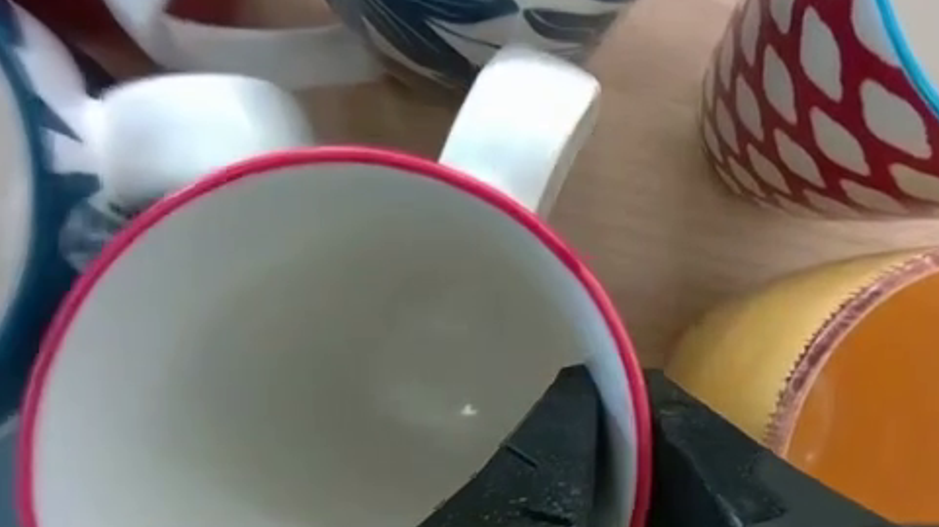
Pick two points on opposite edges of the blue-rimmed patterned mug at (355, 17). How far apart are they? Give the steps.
True size: about 8.4 cm
Edge pixels: (118, 17), (615, 17)
Apparent size = 615 - 118 = 497 px
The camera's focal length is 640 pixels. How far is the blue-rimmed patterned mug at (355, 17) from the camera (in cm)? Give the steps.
Distance from the camera = focal length * true size / apparent size = 640 * 8.4 / 497 = 10.8 cm
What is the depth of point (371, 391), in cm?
12.3
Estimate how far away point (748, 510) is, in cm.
6.1
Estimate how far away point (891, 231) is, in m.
0.23
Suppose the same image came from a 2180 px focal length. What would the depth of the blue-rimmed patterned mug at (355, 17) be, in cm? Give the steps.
Distance from the camera = focal length * true size / apparent size = 2180 * 8.4 / 497 = 36.8 cm
